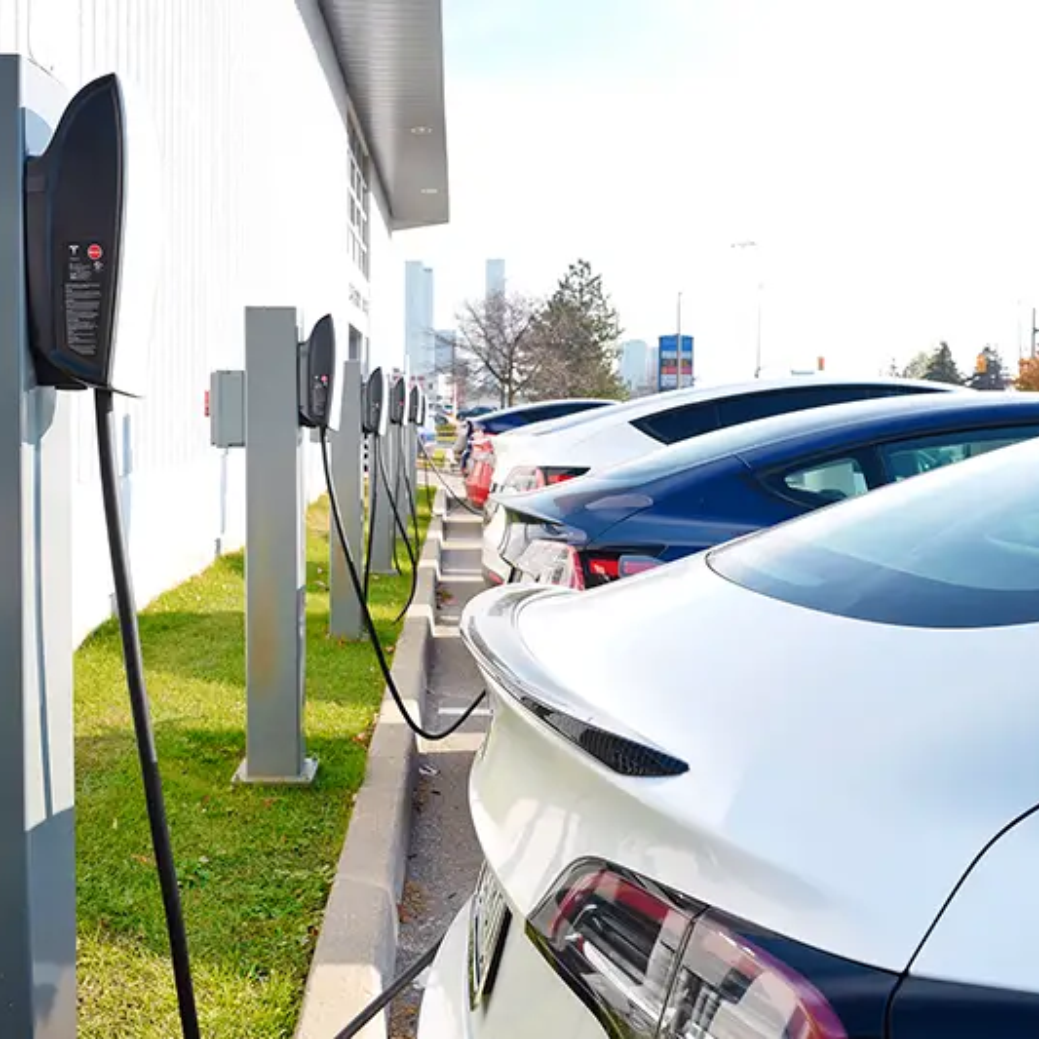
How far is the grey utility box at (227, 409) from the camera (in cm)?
531.6
